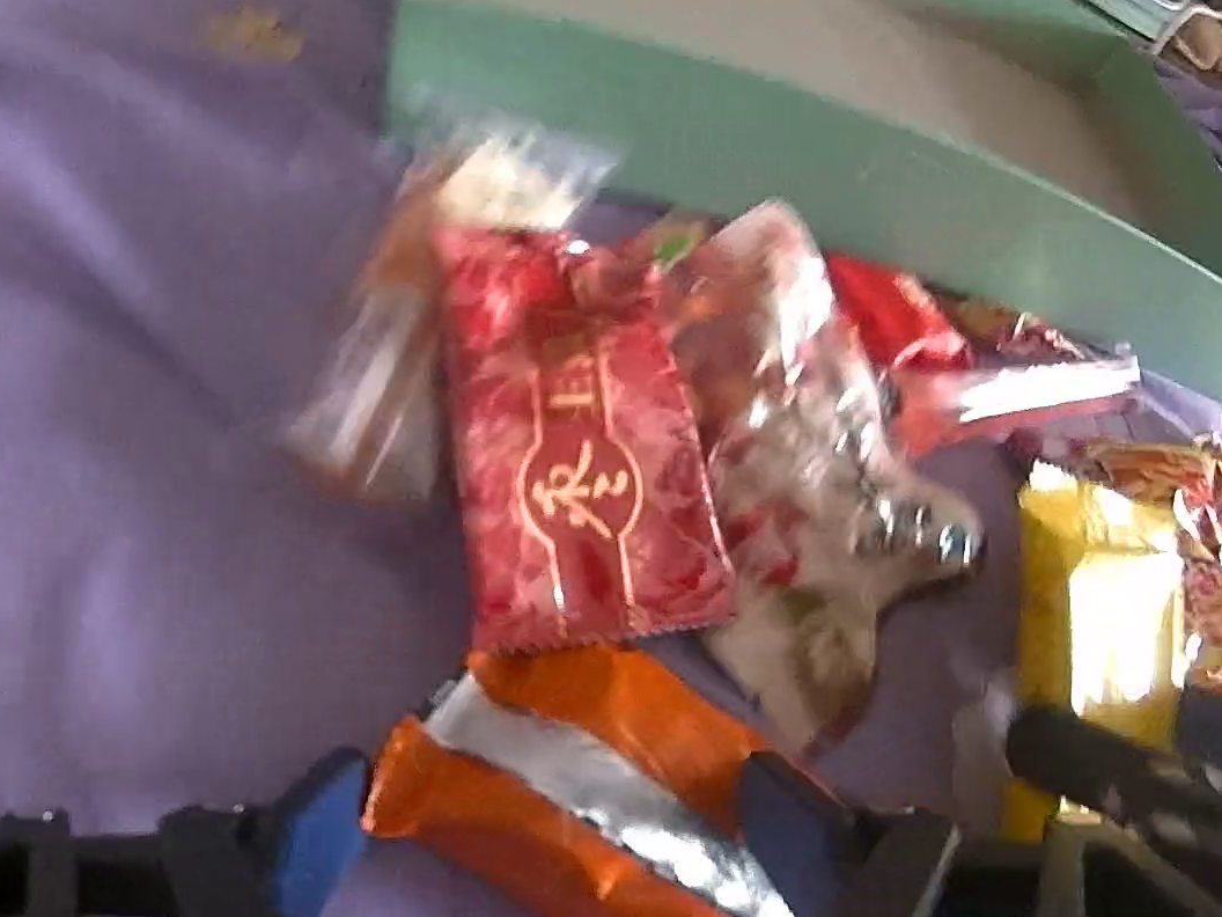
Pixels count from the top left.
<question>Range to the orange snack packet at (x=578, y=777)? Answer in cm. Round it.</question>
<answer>14 cm.</answer>
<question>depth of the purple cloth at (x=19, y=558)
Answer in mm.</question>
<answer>That's 169 mm.</answer>
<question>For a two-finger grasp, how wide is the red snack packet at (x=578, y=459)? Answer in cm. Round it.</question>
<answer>Around 5 cm across.</answer>
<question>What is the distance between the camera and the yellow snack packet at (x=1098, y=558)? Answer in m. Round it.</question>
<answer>It's 0.17 m away.</answer>
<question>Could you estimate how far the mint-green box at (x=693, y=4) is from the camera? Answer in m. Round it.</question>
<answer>It's roughly 0.32 m from the lens.</answer>
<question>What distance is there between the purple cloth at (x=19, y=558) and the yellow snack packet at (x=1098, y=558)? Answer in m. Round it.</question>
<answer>I'd say 0.25 m.</answer>
